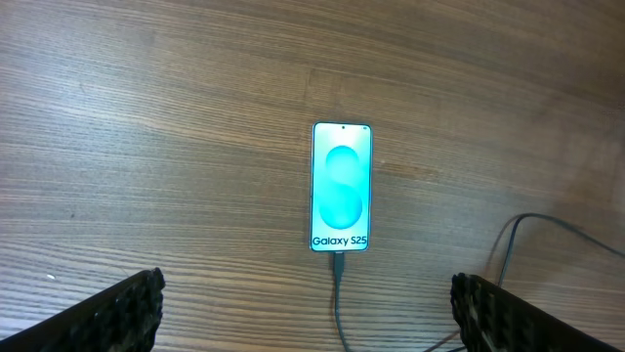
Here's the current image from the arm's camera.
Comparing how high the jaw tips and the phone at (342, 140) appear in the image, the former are lower.
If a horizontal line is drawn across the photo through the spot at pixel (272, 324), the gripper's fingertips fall above it.
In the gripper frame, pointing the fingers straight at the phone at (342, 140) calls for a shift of 0.033 m right and 0.048 m down.
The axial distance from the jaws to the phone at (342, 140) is 0.268 m.
